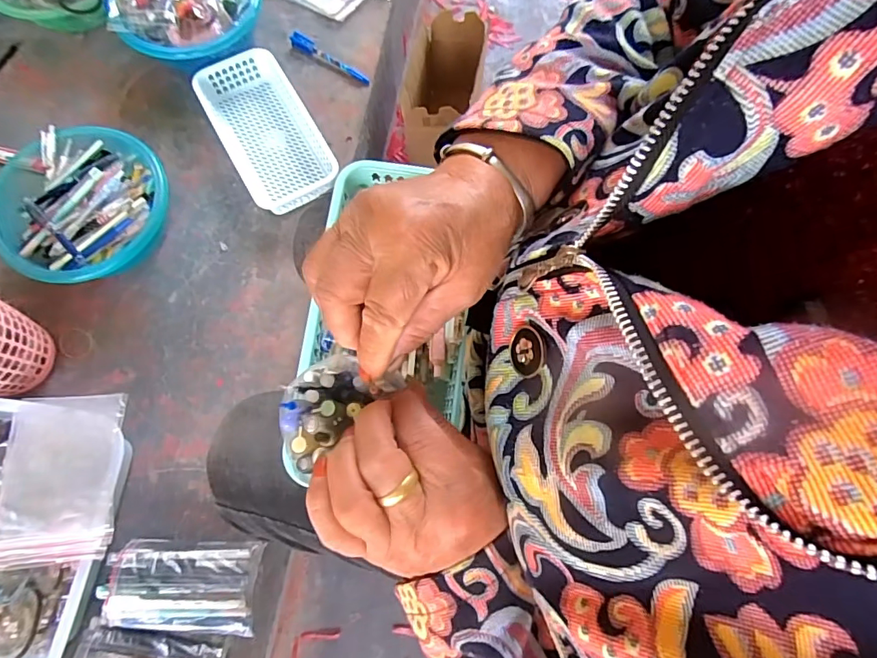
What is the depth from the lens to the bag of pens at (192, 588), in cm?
55.4
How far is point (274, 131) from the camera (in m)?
0.712
